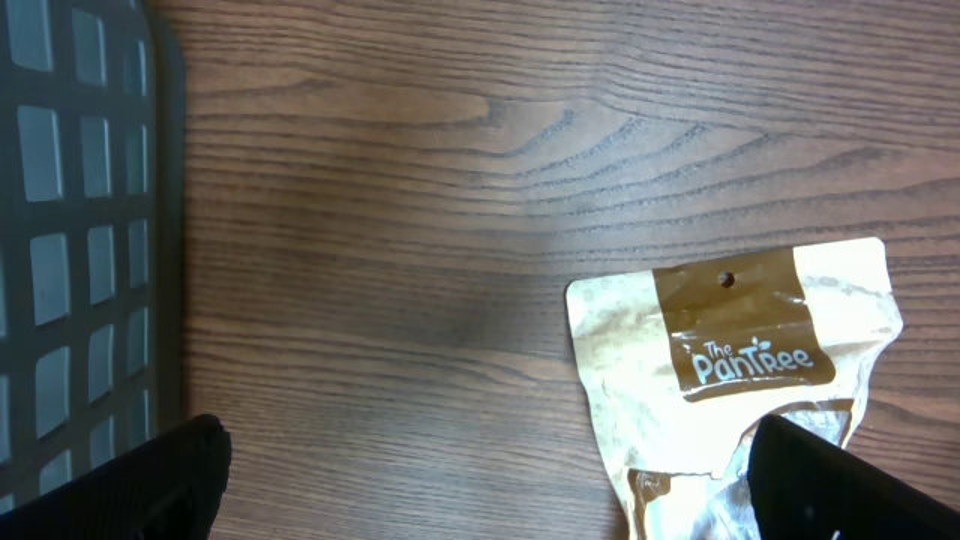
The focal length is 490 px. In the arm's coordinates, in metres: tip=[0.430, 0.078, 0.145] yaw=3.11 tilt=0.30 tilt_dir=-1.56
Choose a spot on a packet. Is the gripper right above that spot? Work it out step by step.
Packet: pixel (728, 339)
Where the gripper would land: (481, 290)
Error right in the image ~ 0.120 m
Error up in the image ~ -0.020 m
Image right, in the arm's axes = (cos(yaw), sin(yaw)) = (cos(3.11), sin(3.11)) = (-1.000, 0.032)
Image up, in the arm's axes = (-sin(yaw), cos(yaw)) = (-0.032, -1.000)
Move = error right * image right + error up * image up = 0.120 * (-1.000, 0.032) + (-0.020) * (-0.032, -1.000) = (-0.119, 0.024) m
Goal = tip + move = (0.430, 0.078) + (-0.119, 0.024) = (0.311, 0.102) m
Distance to move = sqrt((-0.119)**2 + 0.024**2) = 0.121 m
Lined up (within 0.02 m)? 0.121 >= 0.02, so no
